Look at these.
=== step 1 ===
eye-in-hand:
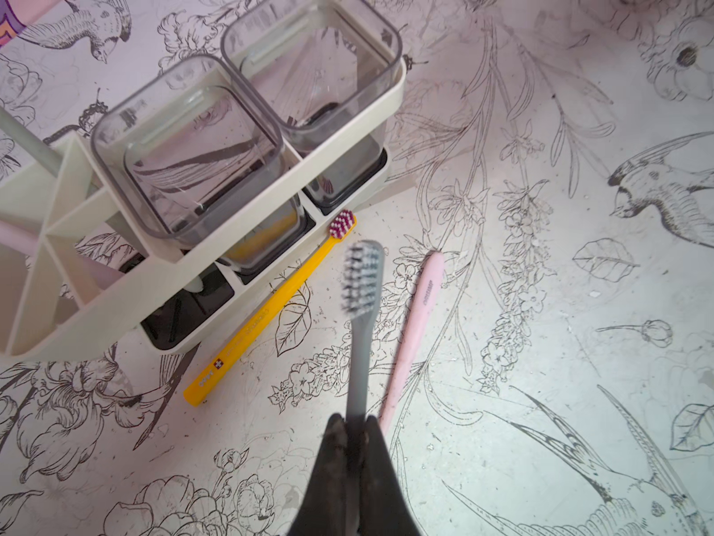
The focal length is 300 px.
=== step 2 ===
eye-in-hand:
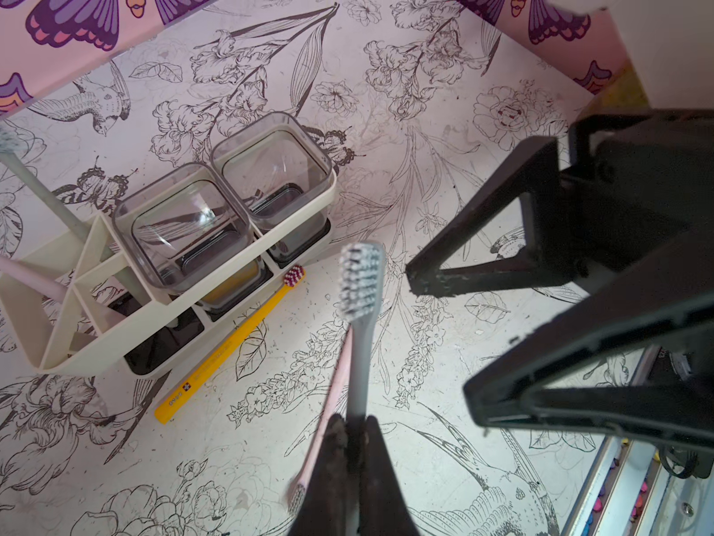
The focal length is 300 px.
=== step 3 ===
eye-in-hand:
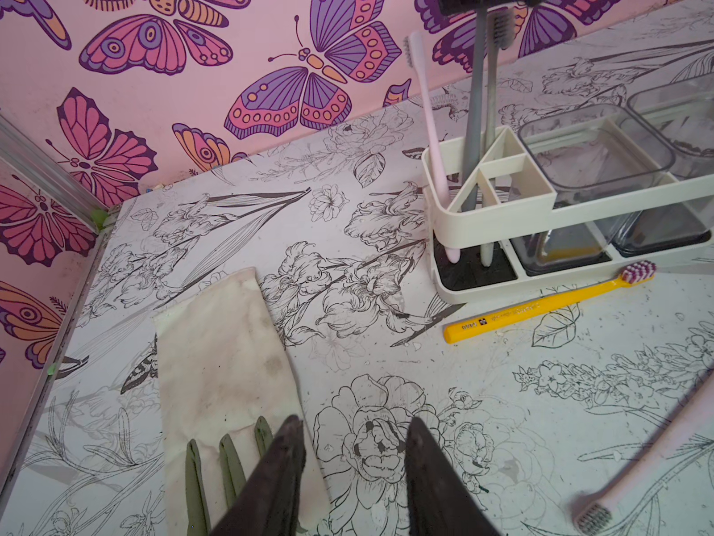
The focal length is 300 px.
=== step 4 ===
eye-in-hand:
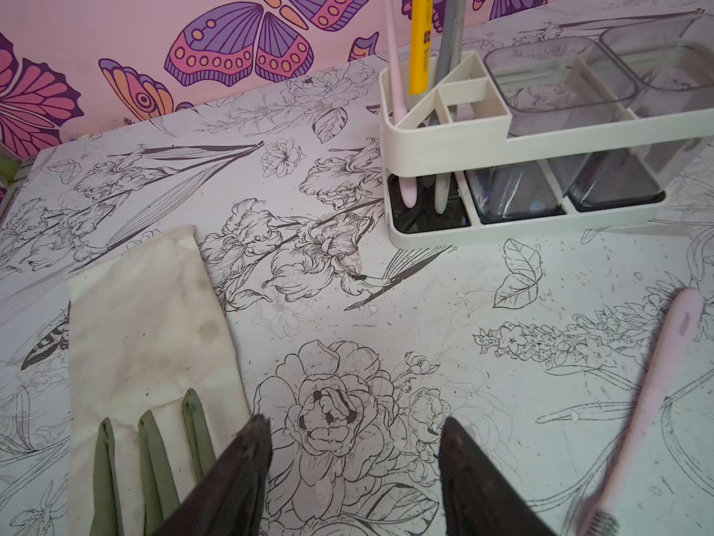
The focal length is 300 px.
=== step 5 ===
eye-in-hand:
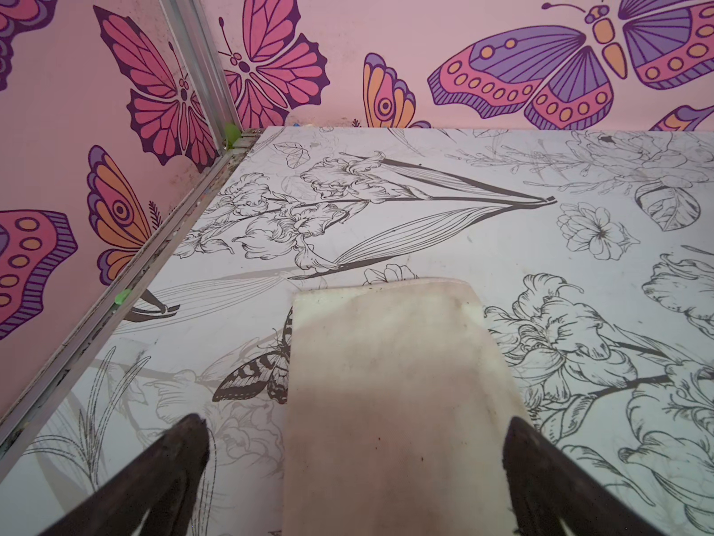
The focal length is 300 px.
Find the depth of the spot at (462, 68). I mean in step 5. 14.1 inches.
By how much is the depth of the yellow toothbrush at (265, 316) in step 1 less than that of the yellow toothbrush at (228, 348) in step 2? 2.2 inches.
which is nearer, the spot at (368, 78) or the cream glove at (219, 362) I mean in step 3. The cream glove at (219, 362).
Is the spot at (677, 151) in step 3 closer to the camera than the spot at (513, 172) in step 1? Yep.
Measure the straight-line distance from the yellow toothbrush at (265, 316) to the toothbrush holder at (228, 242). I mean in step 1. 3.6 inches.
